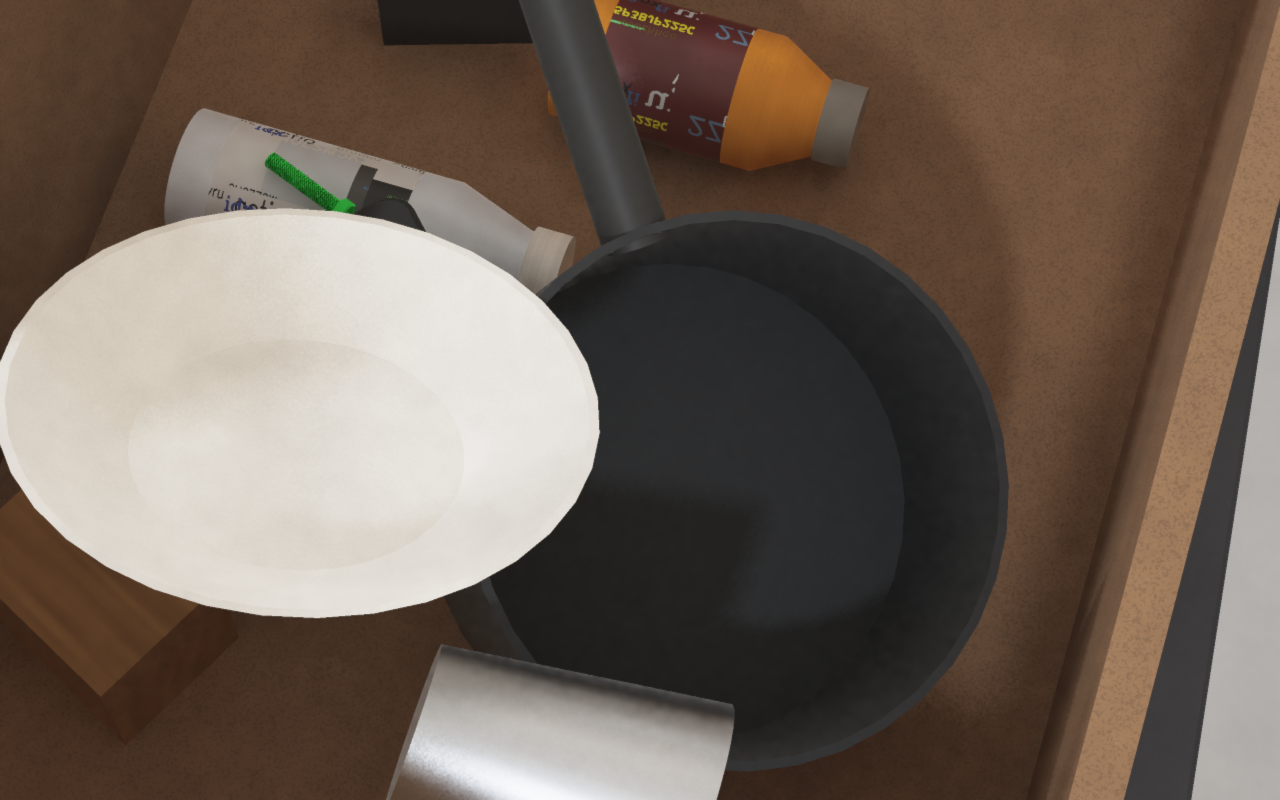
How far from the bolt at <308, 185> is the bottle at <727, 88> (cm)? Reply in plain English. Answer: Around 15.0cm, point to point.
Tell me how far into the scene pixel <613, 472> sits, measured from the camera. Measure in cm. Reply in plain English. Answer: Roughly 104.5cm.
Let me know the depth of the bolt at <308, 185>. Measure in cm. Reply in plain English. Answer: 109.0cm from the camera.
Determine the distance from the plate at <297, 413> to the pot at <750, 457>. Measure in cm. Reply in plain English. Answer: Straight line: 18.6cm.
